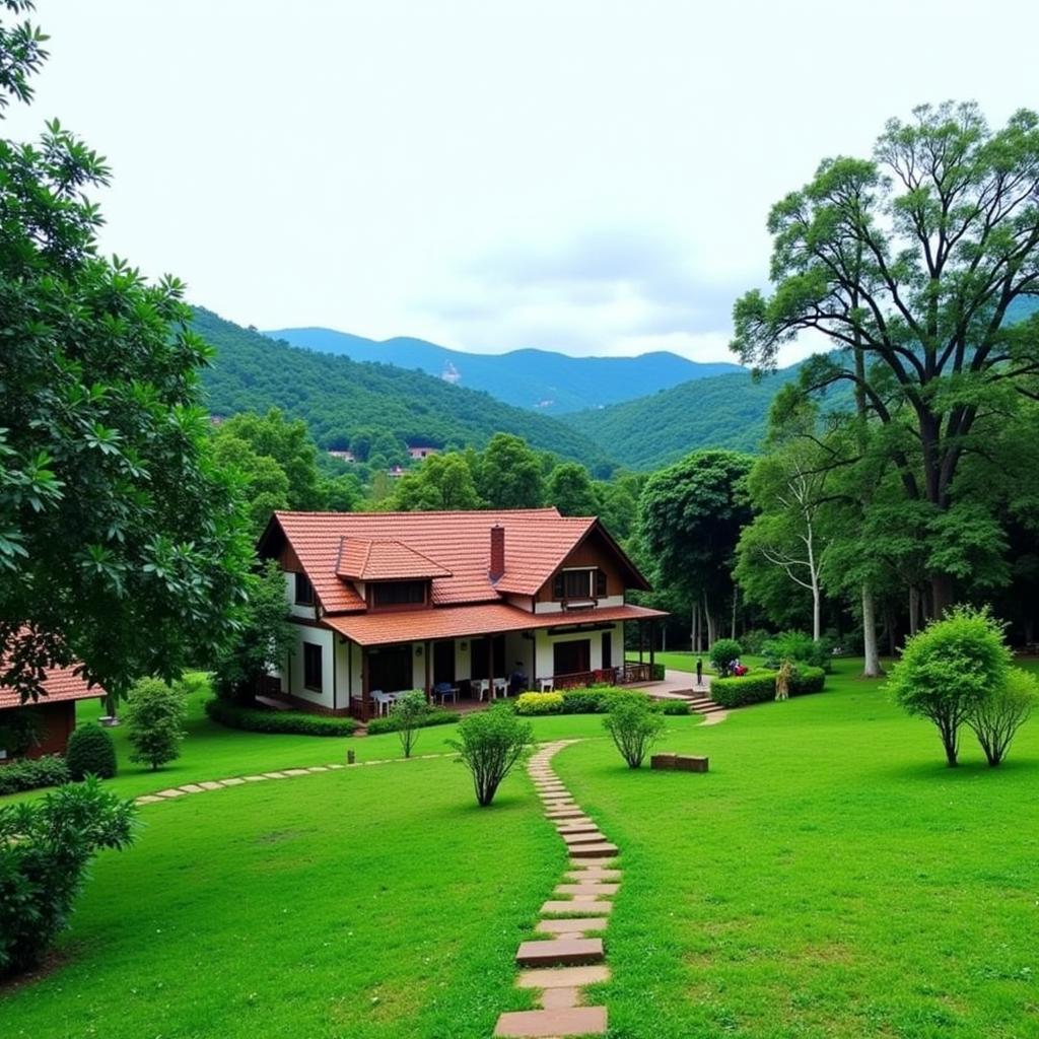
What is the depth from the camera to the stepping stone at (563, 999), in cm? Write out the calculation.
Edges: (539, 999), (581, 996)
Real span across the line of sight ~ 27.6 cm
Apparent span = sqrt((581 - 539)**2 + (999 - 996)**2) = 42 px
Focal length ~ 860 px
Depth = focal length * real span / apparent span = 860 * 27.6 / 42 = 565.1 cm
